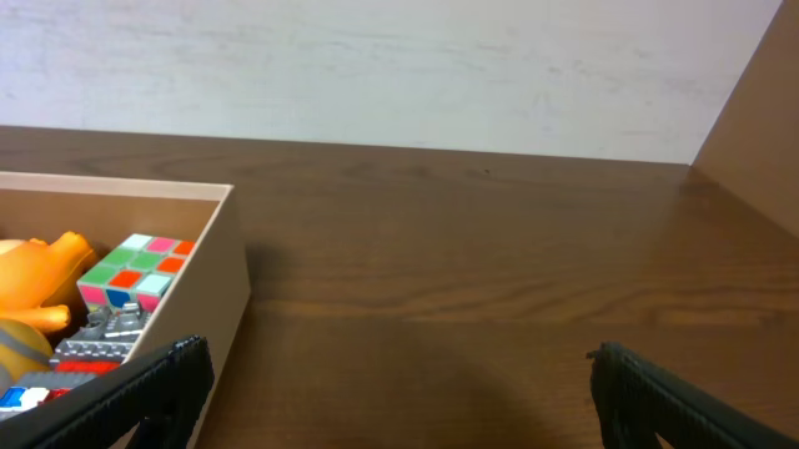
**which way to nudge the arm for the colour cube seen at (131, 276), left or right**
left

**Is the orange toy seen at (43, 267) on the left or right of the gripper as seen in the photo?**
left

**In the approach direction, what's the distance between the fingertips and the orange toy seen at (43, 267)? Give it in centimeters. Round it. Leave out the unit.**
14

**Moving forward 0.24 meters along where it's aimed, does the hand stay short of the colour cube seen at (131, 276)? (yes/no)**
no

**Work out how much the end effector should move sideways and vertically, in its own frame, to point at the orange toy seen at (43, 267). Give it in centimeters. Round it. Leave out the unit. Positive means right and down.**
-21, 5

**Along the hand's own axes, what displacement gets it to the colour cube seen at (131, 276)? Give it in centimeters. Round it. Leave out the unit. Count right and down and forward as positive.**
-16, 6, 14

